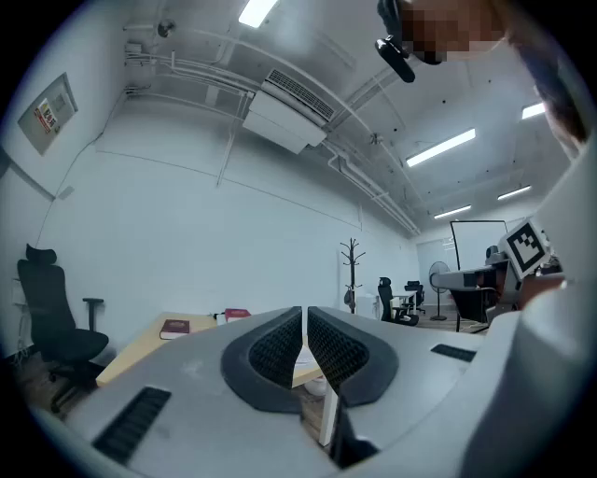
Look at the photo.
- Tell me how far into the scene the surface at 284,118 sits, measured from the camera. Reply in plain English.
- Seen from the camera, the surface at 284,118 lies at a depth of 51.1in.
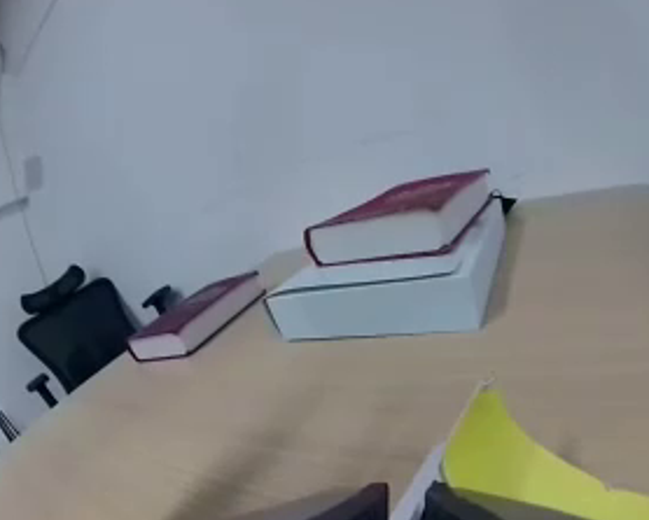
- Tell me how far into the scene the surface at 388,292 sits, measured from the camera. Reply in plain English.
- Seen from the camera, the surface at 388,292 lies at a depth of 12.6in.
